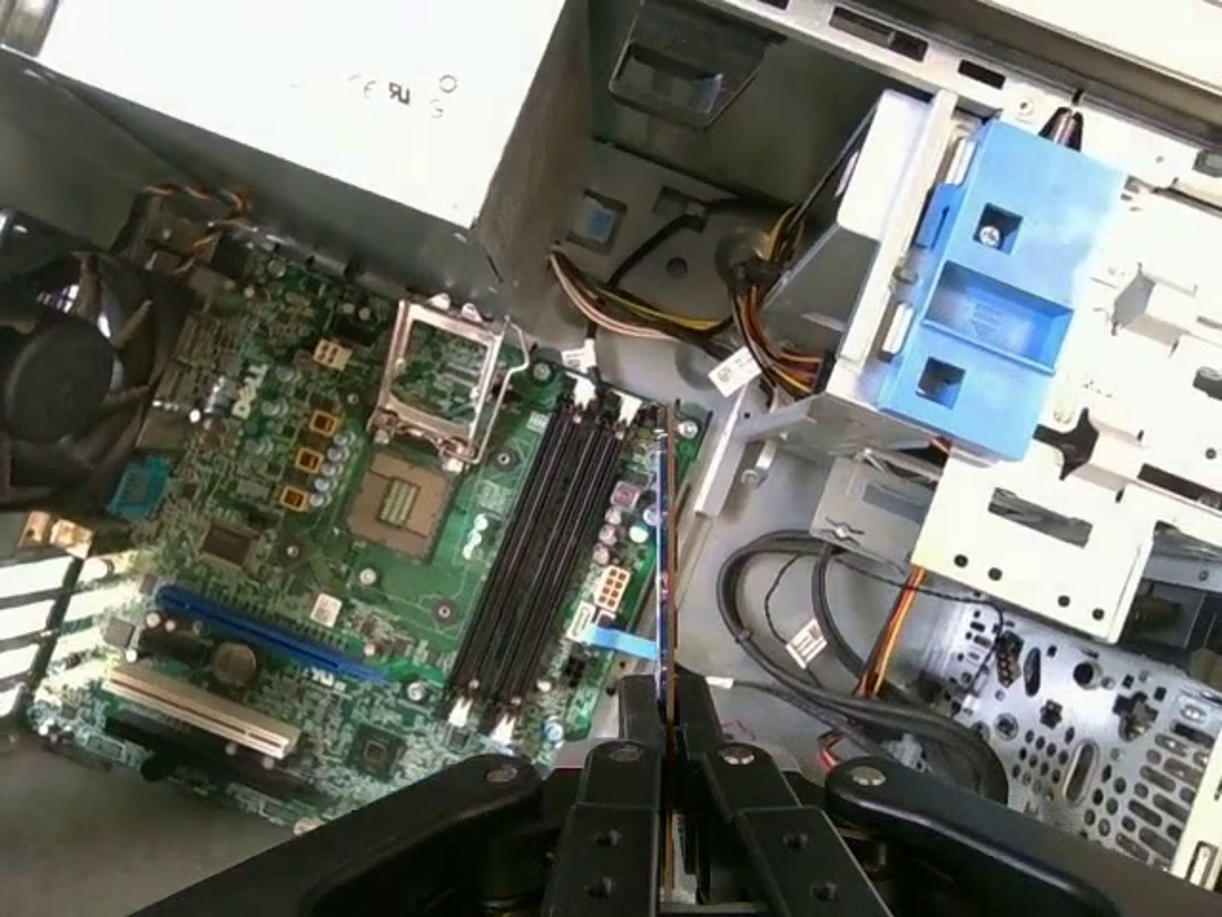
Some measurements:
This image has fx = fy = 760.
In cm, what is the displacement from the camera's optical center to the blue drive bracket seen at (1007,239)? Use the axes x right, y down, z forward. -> (10.5, -6.0, 19.8)
